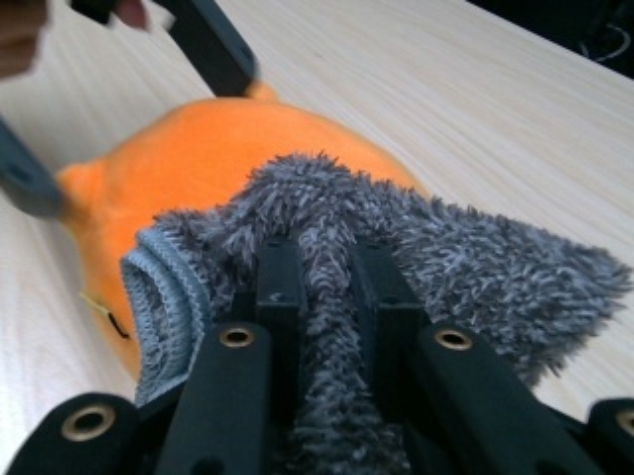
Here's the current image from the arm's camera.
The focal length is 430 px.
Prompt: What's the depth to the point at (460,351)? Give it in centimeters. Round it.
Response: 7 centimeters

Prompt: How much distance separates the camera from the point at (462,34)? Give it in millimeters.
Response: 466 millimeters

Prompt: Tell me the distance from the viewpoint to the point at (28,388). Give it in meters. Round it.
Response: 0.16 meters

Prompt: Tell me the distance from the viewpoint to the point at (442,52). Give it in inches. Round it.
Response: 17 inches

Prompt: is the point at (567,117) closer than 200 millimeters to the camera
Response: no

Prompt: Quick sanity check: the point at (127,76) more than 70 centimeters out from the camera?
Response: no

